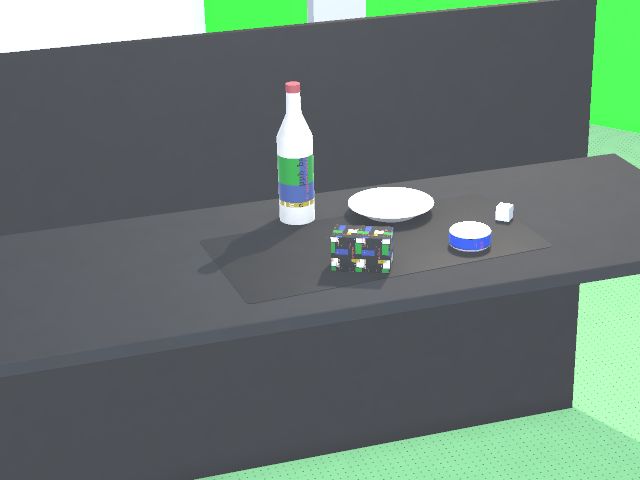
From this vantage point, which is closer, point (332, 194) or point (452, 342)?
point (332, 194)

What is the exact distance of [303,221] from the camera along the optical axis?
2744mm

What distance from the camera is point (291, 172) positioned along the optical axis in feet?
8.853

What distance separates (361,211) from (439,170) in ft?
1.460

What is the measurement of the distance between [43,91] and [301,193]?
2.003 feet

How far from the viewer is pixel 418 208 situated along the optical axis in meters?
2.795

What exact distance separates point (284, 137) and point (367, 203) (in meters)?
0.268

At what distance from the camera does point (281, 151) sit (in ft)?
8.831

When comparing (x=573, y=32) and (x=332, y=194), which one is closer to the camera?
(x=332, y=194)

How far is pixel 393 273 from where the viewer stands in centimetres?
250.7

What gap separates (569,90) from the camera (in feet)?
10.450

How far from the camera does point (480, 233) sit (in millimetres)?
2589

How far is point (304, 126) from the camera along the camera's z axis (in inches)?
105.56

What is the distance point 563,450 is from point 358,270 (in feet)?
3.718

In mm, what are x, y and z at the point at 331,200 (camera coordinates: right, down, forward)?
(26, -88, 2873)

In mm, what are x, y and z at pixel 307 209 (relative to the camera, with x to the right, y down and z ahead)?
(-27, -65, 2739)
